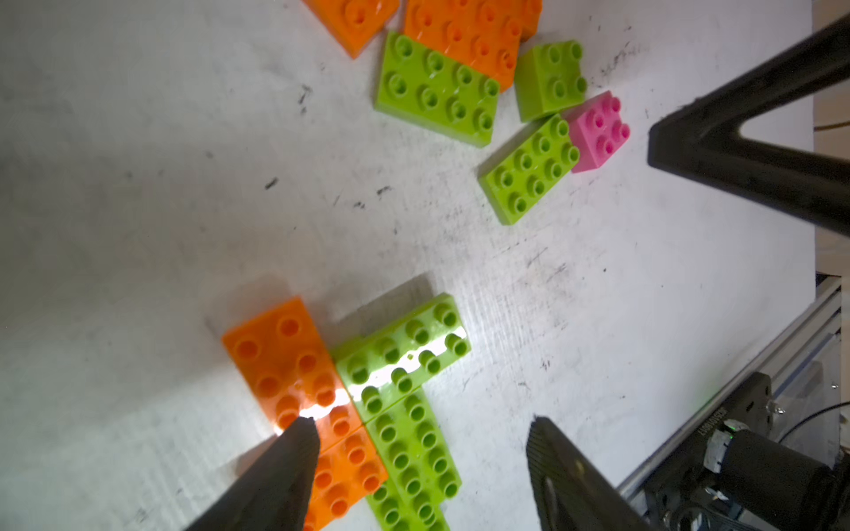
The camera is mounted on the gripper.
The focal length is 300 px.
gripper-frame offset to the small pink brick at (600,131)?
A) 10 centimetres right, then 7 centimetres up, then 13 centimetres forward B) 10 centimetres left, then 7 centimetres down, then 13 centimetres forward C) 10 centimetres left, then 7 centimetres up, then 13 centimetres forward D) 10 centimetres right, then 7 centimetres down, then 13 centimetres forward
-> A) 10 centimetres right, then 7 centimetres up, then 13 centimetres forward
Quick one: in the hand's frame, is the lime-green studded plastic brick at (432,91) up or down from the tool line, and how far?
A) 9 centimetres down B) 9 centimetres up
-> B) 9 centimetres up
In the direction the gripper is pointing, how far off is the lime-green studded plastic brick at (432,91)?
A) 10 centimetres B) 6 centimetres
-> A) 10 centimetres
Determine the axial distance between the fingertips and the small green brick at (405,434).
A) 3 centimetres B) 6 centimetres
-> A) 3 centimetres
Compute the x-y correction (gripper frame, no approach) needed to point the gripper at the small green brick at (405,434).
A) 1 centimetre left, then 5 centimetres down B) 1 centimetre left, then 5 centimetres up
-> A) 1 centimetre left, then 5 centimetres down
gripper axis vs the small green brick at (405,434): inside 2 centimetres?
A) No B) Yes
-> A) No
